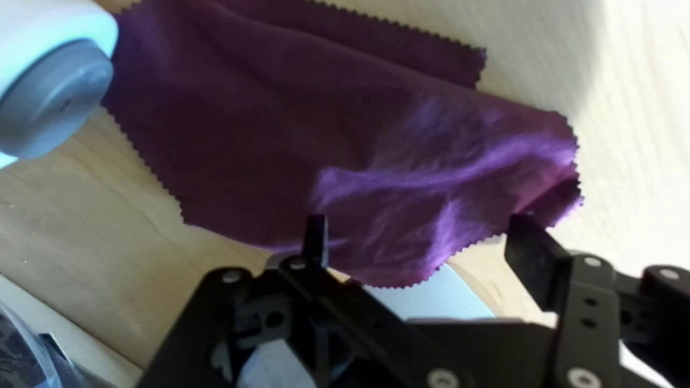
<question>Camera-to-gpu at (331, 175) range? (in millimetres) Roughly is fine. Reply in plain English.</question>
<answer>I don't see any gpu in this image.</answer>
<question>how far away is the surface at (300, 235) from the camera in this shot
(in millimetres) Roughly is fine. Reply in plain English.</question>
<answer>I'd say 179 millimeters.</answer>
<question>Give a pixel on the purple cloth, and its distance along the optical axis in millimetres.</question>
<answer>(259, 123), 161 millimeters</answer>
